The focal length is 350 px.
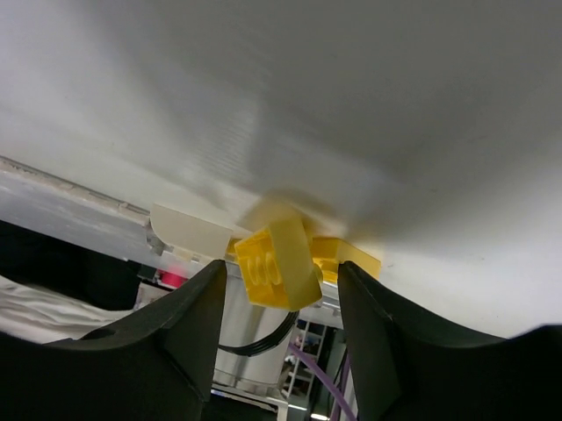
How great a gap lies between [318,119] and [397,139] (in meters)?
0.016

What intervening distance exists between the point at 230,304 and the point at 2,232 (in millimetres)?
825

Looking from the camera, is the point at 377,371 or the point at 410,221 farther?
the point at 410,221

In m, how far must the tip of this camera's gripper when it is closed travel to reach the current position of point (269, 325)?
0.114

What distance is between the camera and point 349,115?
2.57 inches

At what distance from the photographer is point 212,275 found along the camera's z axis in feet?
0.391

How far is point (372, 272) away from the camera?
161 millimetres

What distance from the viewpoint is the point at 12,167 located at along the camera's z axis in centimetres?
19.9

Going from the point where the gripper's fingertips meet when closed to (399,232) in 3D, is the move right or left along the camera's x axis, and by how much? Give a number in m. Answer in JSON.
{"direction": "right", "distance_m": 0.041}

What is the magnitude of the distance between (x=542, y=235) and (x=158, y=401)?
99mm

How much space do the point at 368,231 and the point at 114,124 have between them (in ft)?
0.301

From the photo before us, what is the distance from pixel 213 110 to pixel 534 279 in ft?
0.410

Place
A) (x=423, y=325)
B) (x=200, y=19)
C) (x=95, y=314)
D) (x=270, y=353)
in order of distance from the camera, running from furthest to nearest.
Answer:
(x=95, y=314)
(x=270, y=353)
(x=423, y=325)
(x=200, y=19)

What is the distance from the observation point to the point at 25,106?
4.34 inches

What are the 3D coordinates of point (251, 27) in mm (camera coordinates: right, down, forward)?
(-5, -28, 52)

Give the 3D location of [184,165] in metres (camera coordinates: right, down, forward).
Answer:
(-0.035, -0.017, 0.119)

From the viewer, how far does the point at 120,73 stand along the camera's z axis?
0.075m

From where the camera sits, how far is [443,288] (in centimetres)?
17.9

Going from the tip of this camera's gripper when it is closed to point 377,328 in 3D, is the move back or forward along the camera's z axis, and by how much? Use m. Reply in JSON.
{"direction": "back", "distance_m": 0.064}

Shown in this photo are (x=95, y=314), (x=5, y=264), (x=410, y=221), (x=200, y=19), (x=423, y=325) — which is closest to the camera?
(x=200, y=19)

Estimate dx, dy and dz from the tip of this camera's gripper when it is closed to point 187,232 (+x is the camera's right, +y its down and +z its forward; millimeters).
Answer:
(-52, -12, 42)

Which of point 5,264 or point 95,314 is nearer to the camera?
point 5,264

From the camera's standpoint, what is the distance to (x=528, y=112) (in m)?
0.052

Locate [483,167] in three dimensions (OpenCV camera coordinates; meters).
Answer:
(0.039, -0.009, 0.068)

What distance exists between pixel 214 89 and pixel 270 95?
1.2 cm

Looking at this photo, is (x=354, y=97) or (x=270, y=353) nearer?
(x=354, y=97)

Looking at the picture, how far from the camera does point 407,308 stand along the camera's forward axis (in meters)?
0.090
